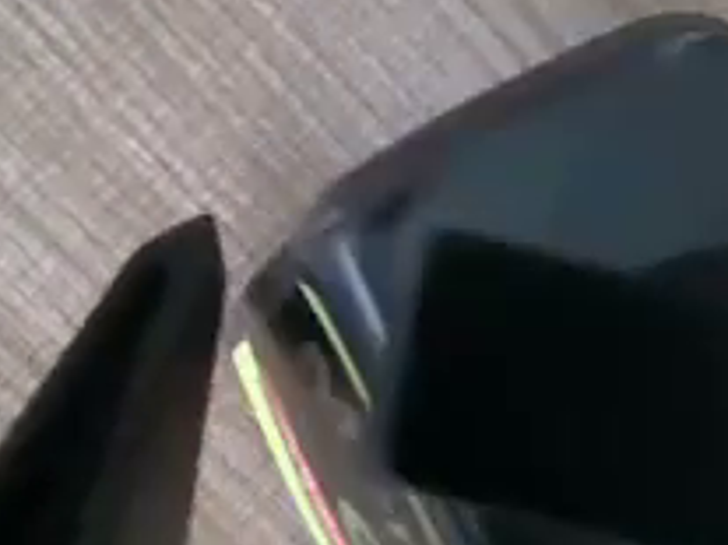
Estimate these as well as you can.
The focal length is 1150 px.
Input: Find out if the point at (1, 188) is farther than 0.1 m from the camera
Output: yes
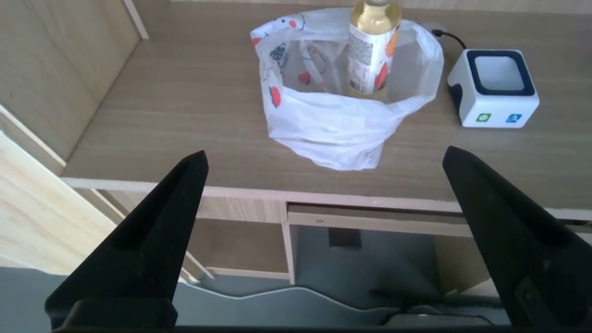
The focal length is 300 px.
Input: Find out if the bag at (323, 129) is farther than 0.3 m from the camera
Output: yes
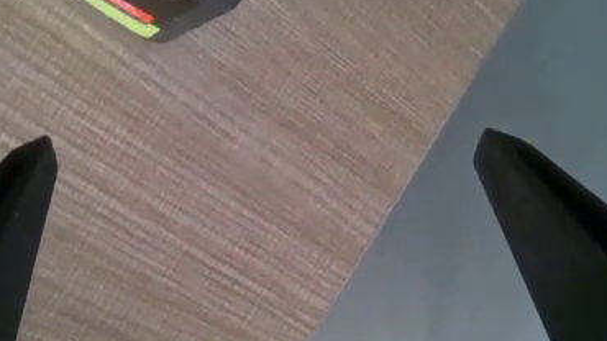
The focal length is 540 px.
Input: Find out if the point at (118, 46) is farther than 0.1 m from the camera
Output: yes
